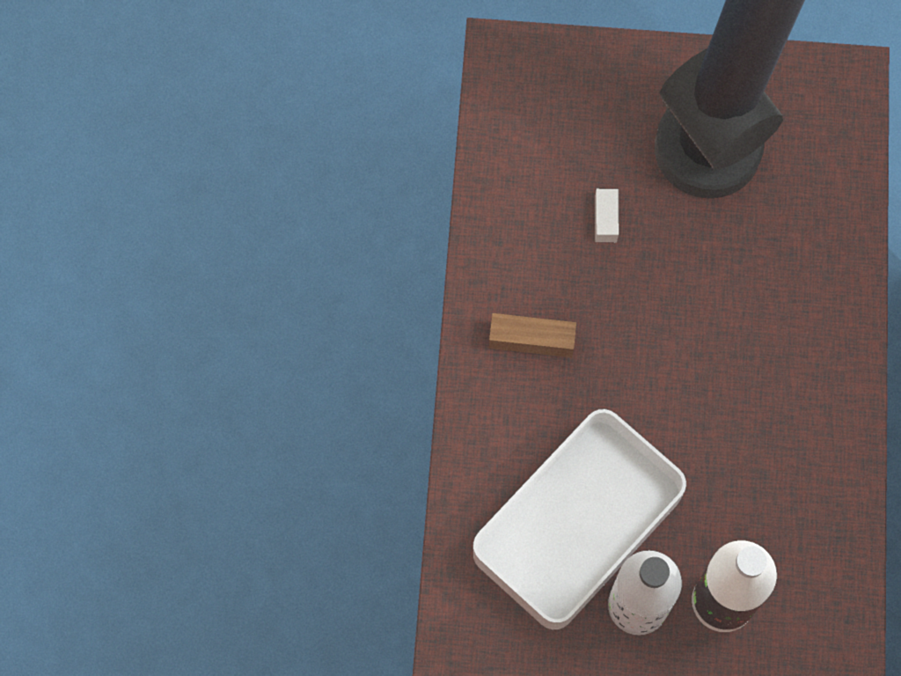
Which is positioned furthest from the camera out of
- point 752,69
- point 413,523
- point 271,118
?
point 271,118

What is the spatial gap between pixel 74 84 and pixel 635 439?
143.4 centimetres

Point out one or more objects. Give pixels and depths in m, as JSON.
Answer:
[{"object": "bottle", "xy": [644, 592], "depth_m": 2.005}, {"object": "tray", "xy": [578, 518], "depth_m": 2.185}]

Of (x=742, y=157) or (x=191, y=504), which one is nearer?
(x=742, y=157)

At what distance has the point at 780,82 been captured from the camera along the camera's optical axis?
7.740 feet

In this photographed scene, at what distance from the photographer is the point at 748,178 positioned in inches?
90.19

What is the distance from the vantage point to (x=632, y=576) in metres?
2.014

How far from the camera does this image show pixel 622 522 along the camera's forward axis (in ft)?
7.164

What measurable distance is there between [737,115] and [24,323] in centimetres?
138.3

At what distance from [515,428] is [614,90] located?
1.449 feet

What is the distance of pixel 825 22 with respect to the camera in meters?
3.264

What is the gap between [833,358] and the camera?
2.248m

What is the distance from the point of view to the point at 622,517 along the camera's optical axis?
2186mm

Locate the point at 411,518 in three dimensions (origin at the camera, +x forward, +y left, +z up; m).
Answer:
(2.995, 0.060, -0.276)

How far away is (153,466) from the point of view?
3.020 m

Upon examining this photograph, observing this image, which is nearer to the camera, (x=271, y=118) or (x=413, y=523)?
(x=413, y=523)

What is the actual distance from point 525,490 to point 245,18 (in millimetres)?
1368

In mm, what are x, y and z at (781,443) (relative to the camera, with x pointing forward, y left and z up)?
(2216, -377, -120)
